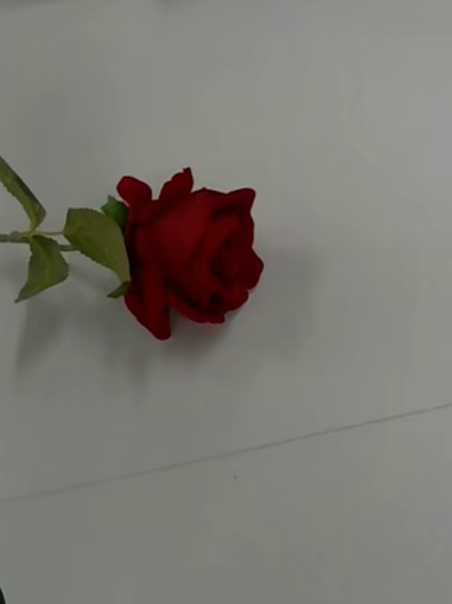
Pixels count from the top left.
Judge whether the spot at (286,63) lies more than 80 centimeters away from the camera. no
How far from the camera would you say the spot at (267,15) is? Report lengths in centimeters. 45.0 centimeters
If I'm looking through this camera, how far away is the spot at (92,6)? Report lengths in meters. 0.497 meters
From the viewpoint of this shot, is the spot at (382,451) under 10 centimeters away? no
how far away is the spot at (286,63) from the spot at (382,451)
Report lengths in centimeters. 28.7 centimeters
